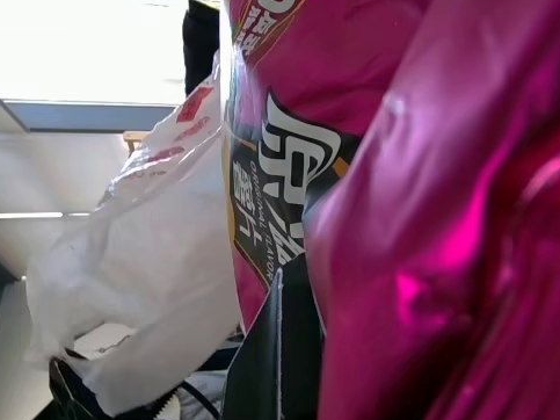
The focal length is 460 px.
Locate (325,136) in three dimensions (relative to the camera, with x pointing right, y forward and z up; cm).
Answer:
(0.9, 9.3, 1.5)

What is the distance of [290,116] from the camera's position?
99 mm

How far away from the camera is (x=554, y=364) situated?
5.3cm

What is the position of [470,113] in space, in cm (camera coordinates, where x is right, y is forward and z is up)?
(2.5, 6.0, 1.3)

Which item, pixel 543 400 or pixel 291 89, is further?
pixel 291 89

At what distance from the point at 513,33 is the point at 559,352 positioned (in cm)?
4.0

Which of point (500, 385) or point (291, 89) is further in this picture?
point (291, 89)

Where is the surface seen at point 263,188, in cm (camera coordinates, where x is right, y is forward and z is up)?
(-0.4, 11.2, 0.5)

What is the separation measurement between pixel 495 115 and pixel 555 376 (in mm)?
33

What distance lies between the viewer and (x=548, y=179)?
0.06 meters

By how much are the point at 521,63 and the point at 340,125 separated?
37 millimetres

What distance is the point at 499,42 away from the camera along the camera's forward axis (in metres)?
0.06

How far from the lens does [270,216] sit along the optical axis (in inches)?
4.40

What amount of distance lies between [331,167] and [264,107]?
23 millimetres

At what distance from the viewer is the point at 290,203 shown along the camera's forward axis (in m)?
0.10

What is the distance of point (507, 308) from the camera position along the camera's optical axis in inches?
2.15

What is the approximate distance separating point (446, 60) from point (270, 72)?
0.155 feet

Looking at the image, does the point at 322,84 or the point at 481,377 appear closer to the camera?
the point at 481,377

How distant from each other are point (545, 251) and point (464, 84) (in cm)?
2.4

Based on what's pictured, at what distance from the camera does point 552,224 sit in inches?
2.21

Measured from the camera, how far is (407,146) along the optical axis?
6.4 centimetres
